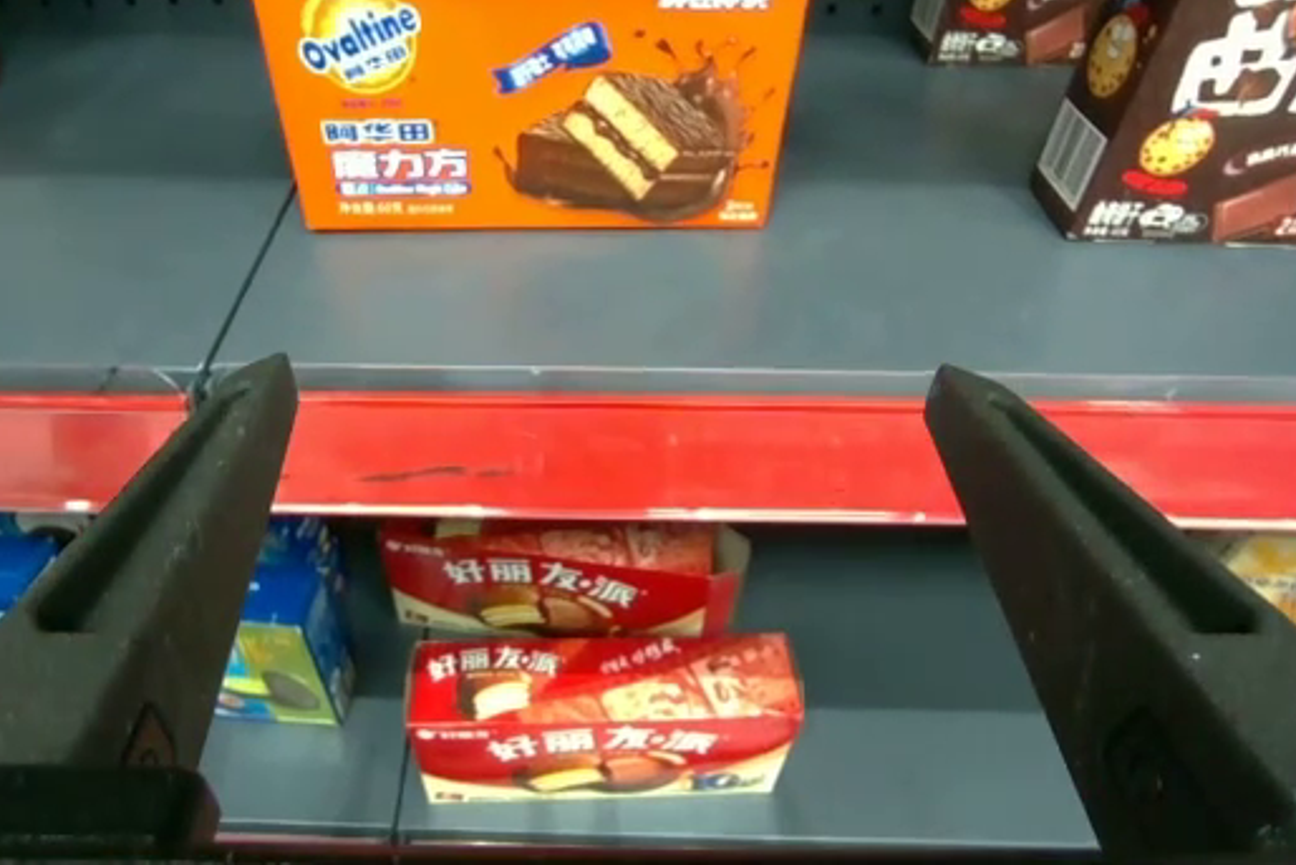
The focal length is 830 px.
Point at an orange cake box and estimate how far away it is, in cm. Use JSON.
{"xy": [515, 94], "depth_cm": 29.0}
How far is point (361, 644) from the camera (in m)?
0.637
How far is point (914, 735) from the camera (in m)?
0.602
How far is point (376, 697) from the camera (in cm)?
61.1
